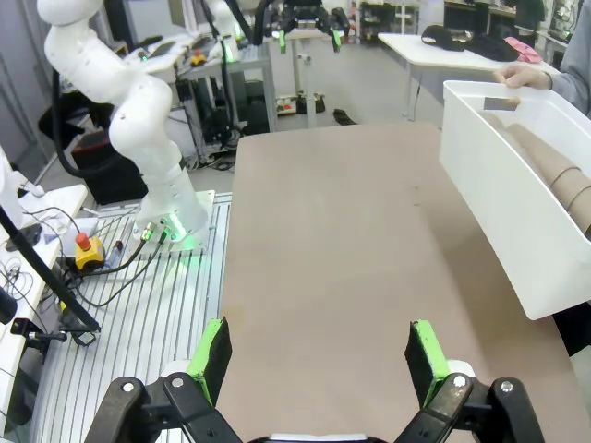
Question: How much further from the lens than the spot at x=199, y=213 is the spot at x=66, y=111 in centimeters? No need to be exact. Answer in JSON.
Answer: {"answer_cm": 154}

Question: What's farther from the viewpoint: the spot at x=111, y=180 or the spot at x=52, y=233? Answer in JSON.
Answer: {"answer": "spot at x=111, y=180"}

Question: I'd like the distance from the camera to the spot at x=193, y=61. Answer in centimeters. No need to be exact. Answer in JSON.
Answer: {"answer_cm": 206}

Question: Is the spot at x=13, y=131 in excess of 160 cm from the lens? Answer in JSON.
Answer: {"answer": true}

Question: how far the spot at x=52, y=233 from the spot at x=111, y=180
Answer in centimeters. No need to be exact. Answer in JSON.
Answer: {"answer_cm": 149}

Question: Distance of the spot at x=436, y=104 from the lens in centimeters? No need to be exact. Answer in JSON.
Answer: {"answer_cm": 293}

